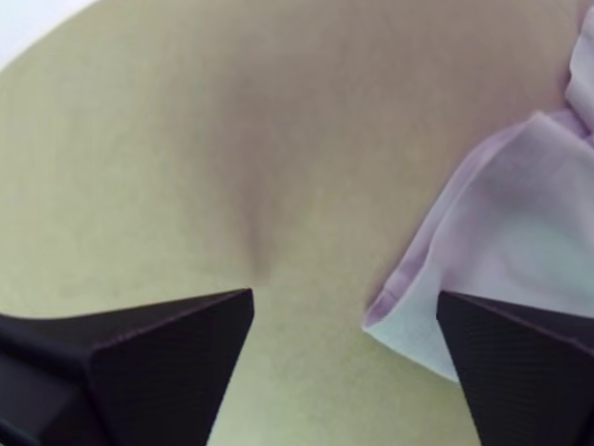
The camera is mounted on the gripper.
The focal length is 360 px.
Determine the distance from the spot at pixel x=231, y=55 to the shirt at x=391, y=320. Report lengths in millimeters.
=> About 115 millimeters.
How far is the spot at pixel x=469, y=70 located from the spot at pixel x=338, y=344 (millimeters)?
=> About 116 millimeters.
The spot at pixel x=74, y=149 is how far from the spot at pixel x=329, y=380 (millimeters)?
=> About 141 millimeters.
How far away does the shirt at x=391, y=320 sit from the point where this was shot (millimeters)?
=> About 117 millimeters.
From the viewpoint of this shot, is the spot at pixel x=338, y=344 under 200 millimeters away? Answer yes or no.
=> Yes.
